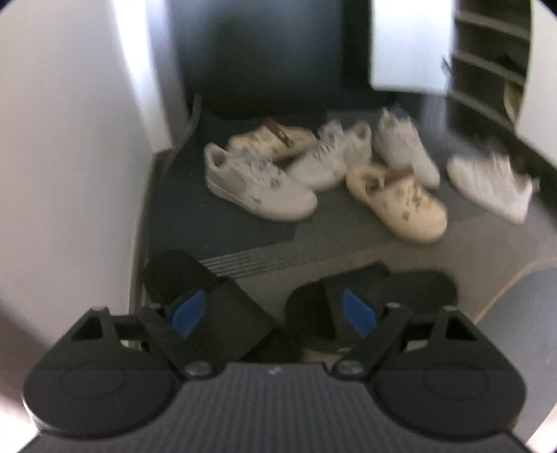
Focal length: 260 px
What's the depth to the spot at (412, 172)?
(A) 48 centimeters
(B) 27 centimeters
A
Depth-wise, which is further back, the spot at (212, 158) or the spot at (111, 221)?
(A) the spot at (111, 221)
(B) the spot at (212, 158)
B
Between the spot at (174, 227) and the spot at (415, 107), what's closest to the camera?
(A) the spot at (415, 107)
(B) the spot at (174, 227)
B
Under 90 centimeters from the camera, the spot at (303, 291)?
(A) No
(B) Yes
B
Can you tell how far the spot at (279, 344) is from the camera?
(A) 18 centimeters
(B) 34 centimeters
B
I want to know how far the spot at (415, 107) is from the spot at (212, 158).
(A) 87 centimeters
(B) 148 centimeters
A
